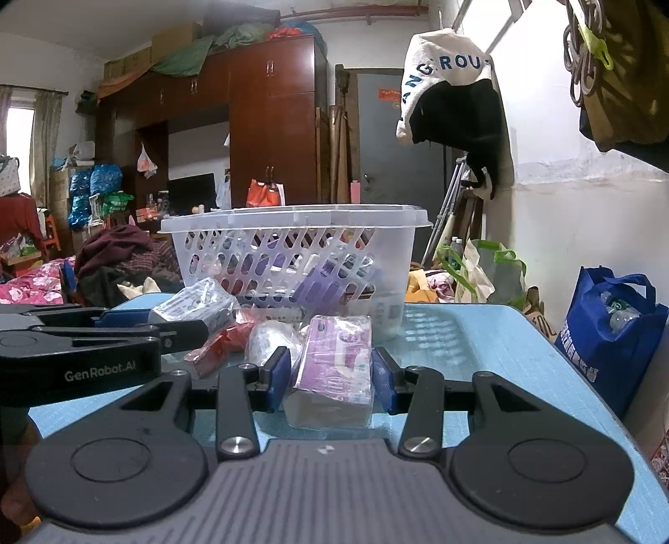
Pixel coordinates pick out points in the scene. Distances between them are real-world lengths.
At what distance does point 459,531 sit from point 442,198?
2.92m

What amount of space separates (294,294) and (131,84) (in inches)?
146.18

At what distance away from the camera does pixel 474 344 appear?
0.28 m

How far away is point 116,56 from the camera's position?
2.50 metres

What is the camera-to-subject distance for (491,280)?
769 mm

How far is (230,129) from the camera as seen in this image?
2.43 meters

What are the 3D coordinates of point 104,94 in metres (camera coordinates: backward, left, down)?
(-2.446, 2.660, -2.163)

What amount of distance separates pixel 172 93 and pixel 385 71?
2107 mm

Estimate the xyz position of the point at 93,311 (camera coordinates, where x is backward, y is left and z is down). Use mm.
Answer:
(-162, 158, 22)

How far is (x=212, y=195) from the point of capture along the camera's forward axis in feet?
9.45

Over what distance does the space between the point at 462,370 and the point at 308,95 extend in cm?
259.2

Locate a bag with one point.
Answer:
(611, 331)

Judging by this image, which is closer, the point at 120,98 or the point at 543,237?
the point at 543,237

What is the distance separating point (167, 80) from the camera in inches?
92.72

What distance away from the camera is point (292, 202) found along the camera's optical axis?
2.53 m

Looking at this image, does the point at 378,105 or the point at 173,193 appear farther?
the point at 173,193

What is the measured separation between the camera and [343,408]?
0.11 meters

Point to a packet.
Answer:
[335, 364]

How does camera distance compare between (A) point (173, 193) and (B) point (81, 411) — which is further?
(A) point (173, 193)
